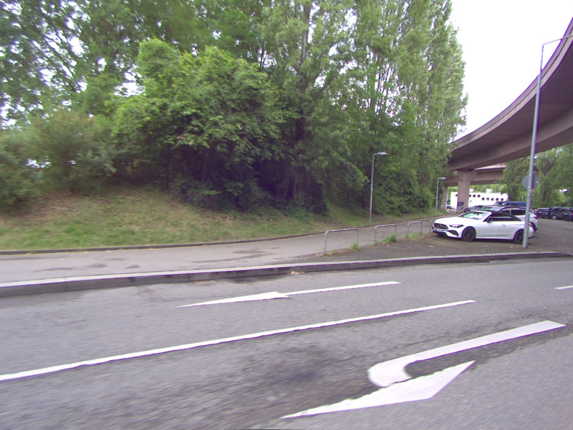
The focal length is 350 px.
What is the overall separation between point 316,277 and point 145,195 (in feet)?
24.0

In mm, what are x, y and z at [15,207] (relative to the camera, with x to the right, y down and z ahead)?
(-7595, -205, 9505)

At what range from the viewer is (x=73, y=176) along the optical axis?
11.0 m

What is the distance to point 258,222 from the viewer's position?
14164 mm

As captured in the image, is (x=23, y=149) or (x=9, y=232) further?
(x=23, y=149)

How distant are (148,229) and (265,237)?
13.3 feet

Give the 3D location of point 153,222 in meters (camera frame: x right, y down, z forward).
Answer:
(-4.16, 0.23, 10.82)

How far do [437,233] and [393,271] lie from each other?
9.70 meters

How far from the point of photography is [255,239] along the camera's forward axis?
11.7 meters

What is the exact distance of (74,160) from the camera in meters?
11.1

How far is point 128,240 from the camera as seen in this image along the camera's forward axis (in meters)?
9.56

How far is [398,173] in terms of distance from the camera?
33.4 meters

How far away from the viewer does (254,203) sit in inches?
608

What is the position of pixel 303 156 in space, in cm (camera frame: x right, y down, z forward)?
(80, -266, 1669)

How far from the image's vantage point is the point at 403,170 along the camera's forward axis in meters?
32.0

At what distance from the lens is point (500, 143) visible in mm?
53904

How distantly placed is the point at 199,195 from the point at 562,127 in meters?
40.1

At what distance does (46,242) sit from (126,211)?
2637 millimetres

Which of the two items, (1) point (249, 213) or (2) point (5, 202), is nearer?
(2) point (5, 202)

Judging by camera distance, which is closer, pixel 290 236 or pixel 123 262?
pixel 123 262

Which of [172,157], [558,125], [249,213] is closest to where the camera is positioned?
[172,157]

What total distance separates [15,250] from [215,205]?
7100 millimetres

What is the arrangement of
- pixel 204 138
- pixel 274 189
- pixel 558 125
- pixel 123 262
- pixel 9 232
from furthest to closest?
pixel 558 125 → pixel 274 189 → pixel 204 138 → pixel 9 232 → pixel 123 262
